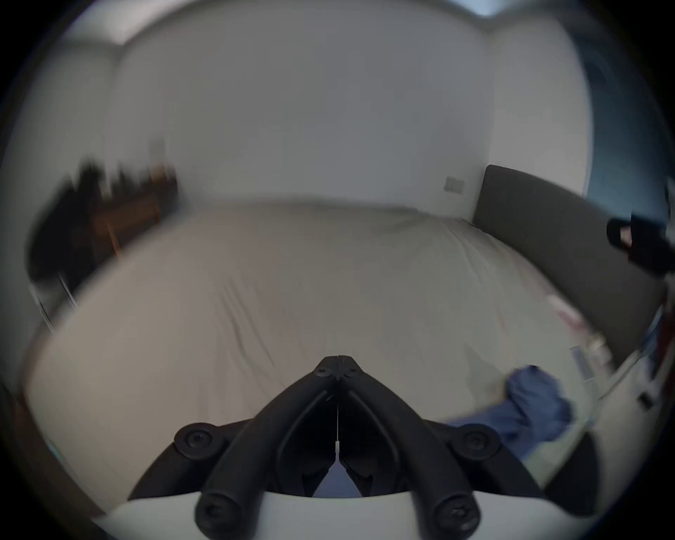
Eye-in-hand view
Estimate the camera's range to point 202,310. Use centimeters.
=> 35.0 centimeters, roughly.
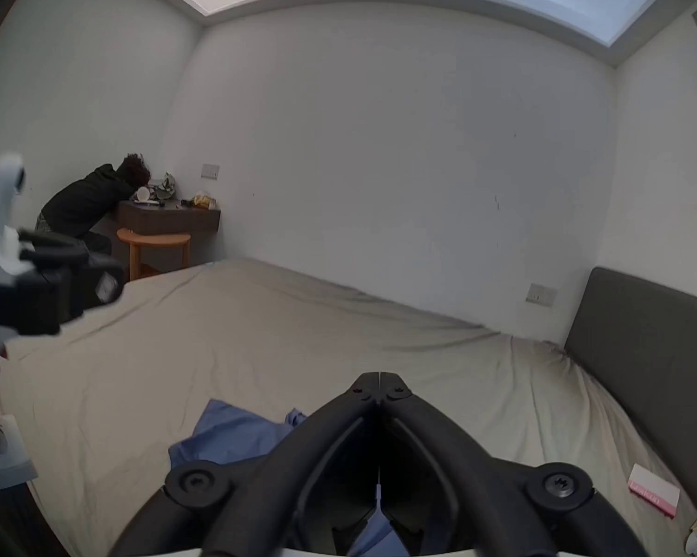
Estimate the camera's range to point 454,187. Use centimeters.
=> 119.3 centimeters, roughly.
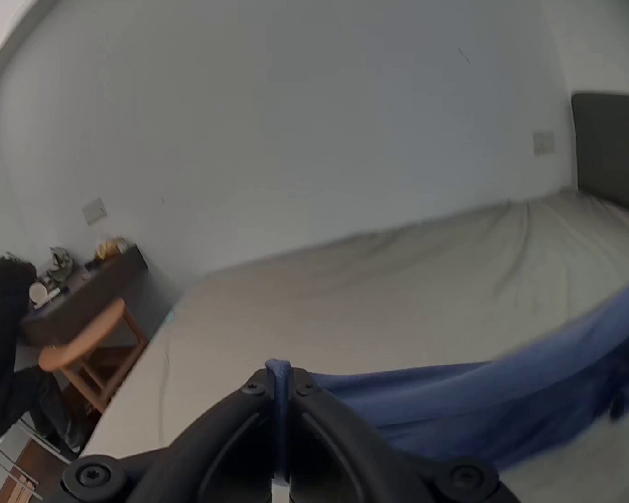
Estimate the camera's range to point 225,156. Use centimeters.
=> 89.6 centimeters, roughly.
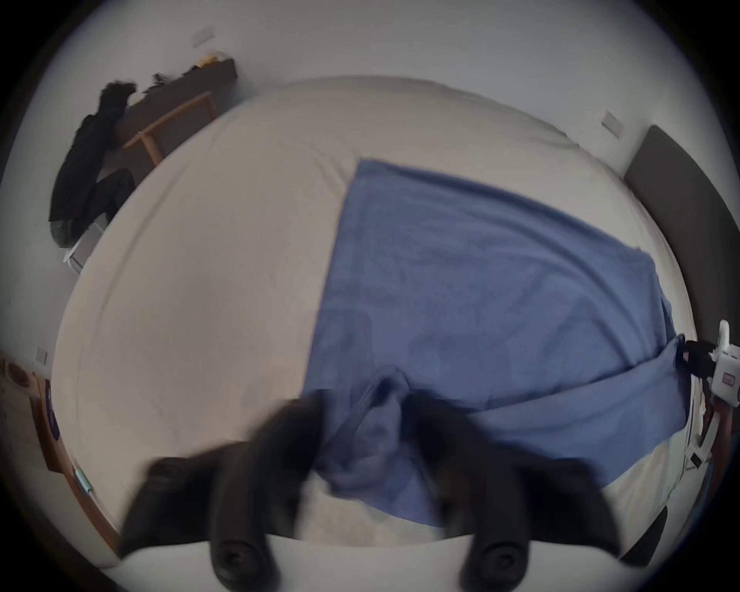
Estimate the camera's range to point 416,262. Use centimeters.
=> 18.7 centimeters, roughly.
